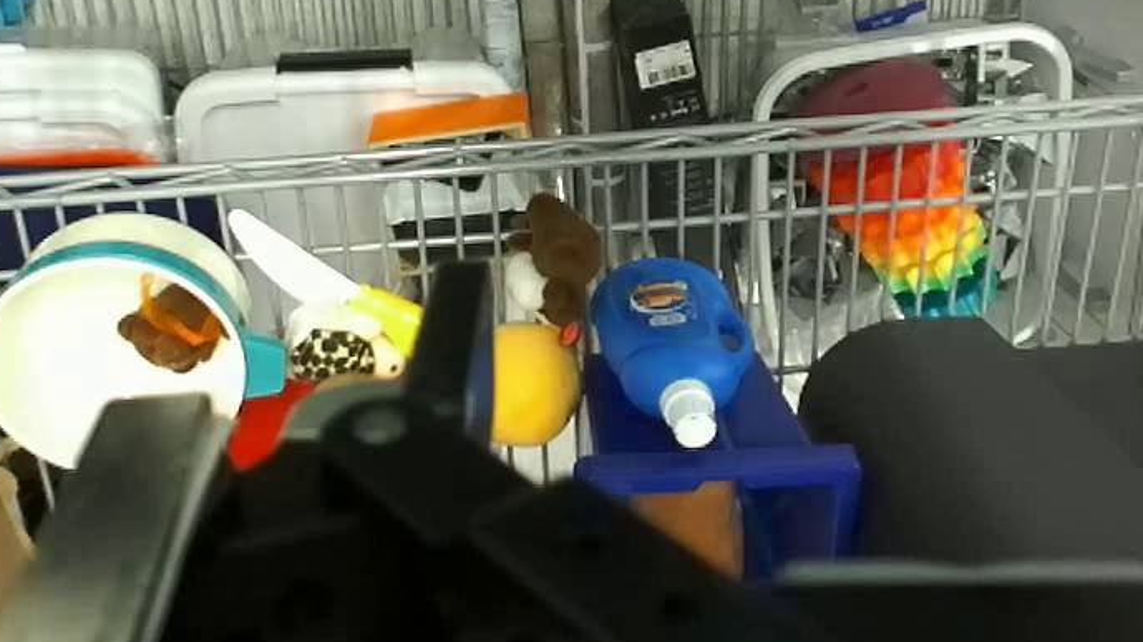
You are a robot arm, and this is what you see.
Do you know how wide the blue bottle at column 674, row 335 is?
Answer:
Around 7.0 centimetres, I'd say.
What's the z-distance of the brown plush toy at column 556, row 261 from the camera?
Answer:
It's roughly 62.2 centimetres from the lens.
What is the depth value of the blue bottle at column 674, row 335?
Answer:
59.8 centimetres or so.
